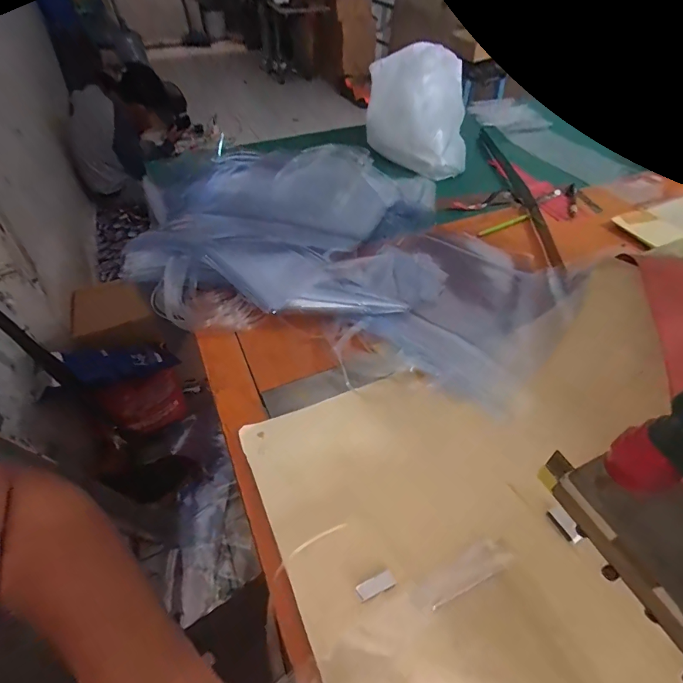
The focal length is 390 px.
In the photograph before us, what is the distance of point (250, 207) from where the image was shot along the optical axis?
2.263 feet

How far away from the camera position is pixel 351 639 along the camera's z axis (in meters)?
0.296

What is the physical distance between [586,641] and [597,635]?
11 mm

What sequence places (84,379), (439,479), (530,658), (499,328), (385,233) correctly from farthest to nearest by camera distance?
(84,379) → (385,233) → (499,328) → (439,479) → (530,658)

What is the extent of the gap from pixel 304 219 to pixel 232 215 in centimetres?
12.2

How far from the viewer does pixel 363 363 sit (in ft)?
1.575

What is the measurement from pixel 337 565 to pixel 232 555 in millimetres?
882

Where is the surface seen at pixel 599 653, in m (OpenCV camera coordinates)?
(0.192, 0.232, 0.294)

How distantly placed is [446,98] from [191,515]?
1.245 m

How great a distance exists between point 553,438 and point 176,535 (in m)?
1.070

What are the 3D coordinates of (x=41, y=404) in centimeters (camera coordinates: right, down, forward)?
(-75.1, 15.8, 98.7)

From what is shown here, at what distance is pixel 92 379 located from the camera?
1.032 meters

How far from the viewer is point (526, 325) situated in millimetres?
534

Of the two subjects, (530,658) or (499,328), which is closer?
(530,658)

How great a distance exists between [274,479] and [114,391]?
0.893 metres

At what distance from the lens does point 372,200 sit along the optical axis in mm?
703

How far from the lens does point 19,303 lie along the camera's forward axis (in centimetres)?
96.6

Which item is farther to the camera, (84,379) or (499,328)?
(84,379)

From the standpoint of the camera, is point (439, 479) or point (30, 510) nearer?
point (30, 510)

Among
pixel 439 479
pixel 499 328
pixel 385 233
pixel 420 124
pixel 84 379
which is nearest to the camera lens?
pixel 439 479

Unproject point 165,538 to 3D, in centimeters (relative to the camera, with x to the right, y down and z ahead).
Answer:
(-49.4, 55.3, 110.9)

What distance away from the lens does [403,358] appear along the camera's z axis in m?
0.483

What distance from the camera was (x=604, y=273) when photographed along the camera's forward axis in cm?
50.3
